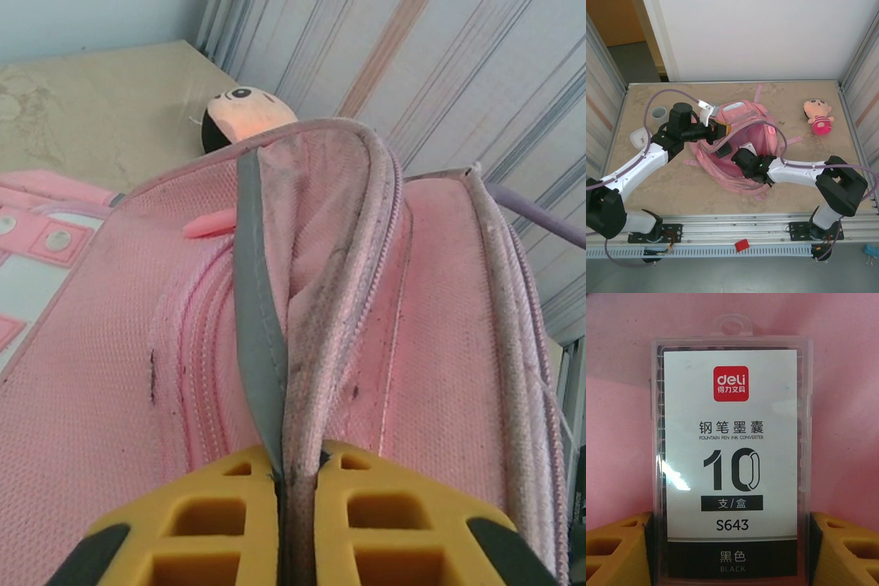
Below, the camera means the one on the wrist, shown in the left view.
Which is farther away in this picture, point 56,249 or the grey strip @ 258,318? point 56,249
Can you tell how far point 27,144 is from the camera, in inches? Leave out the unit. 17.5
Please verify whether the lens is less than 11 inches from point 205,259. yep
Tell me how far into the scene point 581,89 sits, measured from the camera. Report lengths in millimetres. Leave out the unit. 559
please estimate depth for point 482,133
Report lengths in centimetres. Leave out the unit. 63.4
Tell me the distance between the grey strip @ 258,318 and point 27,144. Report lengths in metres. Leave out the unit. 0.439
